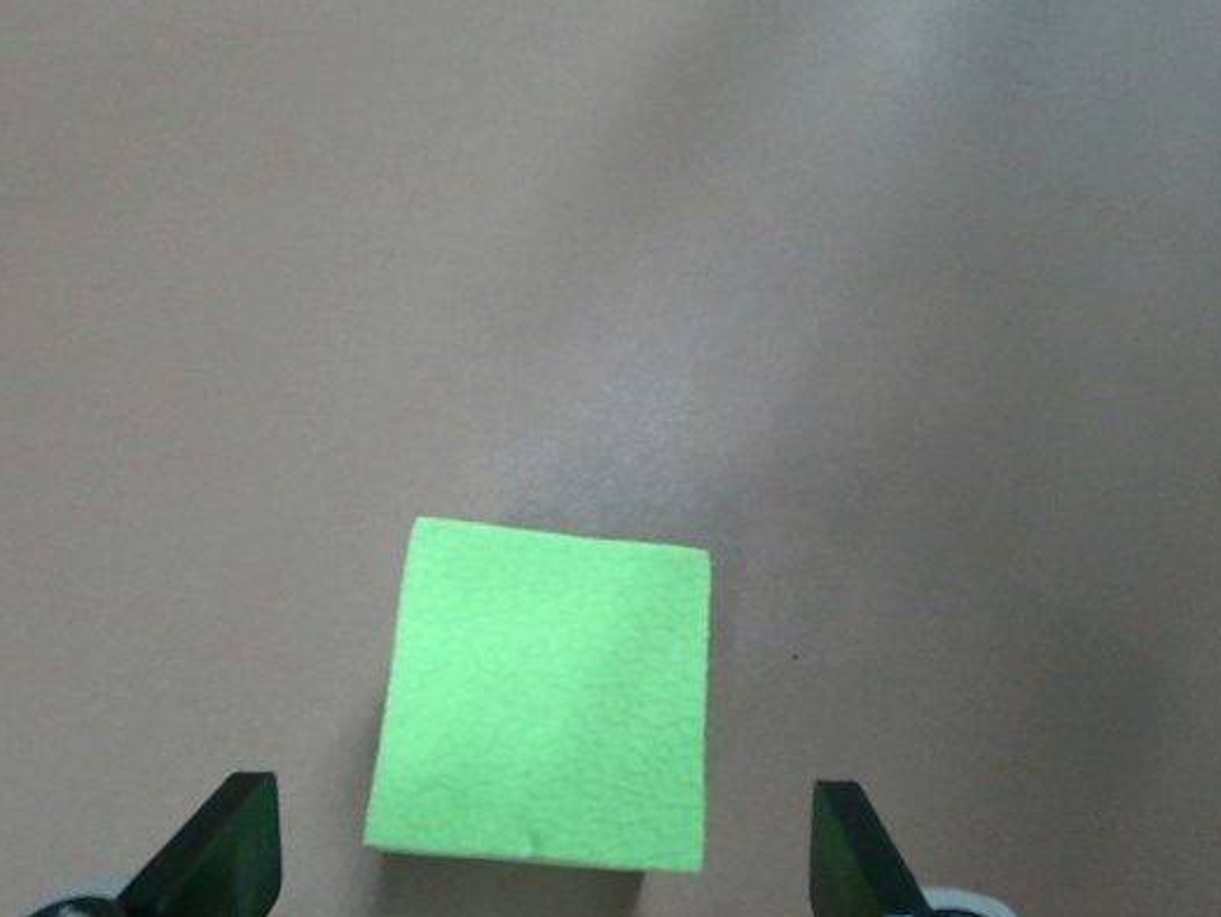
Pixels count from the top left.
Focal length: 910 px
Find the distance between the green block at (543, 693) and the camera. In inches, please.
6.5 in
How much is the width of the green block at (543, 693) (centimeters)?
5.8 cm
